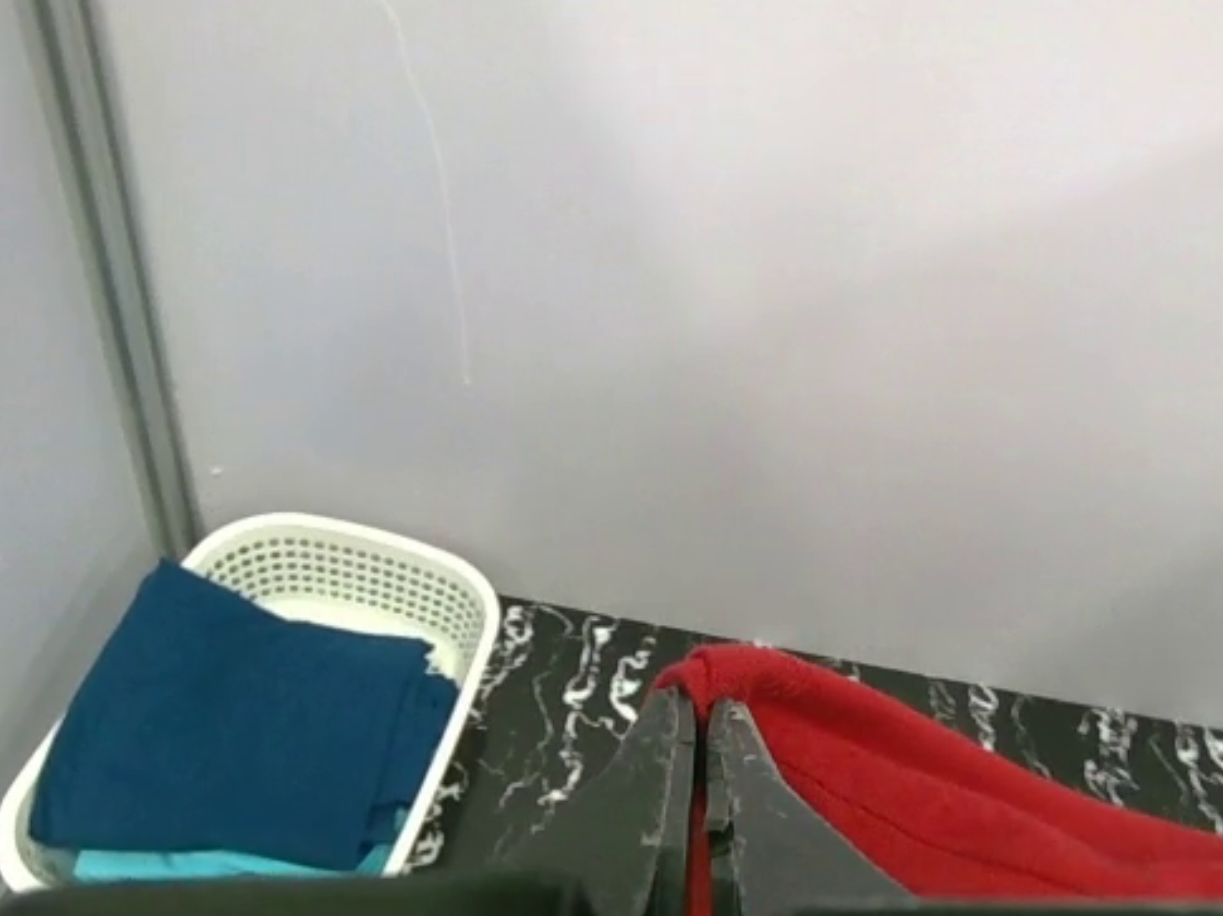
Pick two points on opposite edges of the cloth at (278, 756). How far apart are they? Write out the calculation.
Physical size ≈ 22.4 cm
Opposite edges: (76, 694), (411, 798)
Size in the image = √((411 - 76)² + (798 - 694)²) = 351 px
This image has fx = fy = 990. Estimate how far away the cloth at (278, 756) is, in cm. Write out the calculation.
Distance from the camera = focal length · physical size / size in the image = 990 · 22.4 / 351 = 63.2 cm
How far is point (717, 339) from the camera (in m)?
0.696
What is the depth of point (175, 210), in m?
0.639
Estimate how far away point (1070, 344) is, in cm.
68.9
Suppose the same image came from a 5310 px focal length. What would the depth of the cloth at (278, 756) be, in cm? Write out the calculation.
Distance from the camera = focal length · physical size / size in the image = 5310 · 22.4 / 351 = 338.9 cm
